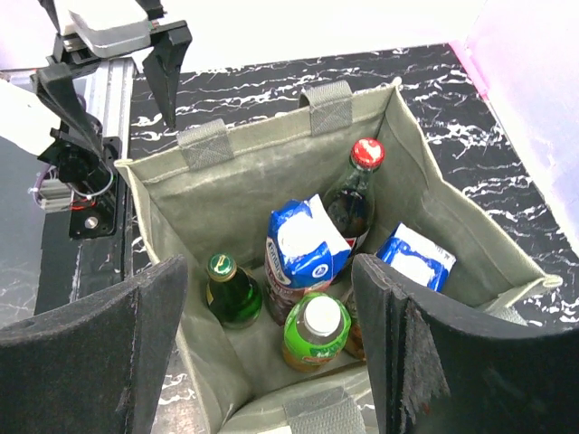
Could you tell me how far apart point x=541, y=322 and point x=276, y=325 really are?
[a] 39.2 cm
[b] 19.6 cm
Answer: a
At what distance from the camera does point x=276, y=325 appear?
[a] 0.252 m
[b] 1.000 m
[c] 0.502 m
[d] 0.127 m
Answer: c
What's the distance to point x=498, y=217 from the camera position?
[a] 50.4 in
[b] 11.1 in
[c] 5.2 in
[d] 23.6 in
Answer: d
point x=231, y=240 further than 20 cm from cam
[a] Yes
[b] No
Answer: a
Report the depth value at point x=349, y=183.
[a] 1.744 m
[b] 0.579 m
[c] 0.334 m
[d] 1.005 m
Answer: c
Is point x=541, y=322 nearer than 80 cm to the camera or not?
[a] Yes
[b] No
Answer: a
